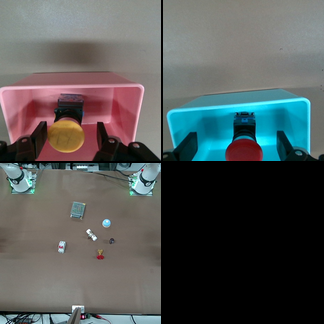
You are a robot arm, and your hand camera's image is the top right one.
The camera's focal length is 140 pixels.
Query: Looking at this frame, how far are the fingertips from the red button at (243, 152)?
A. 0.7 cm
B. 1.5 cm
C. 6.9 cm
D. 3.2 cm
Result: D
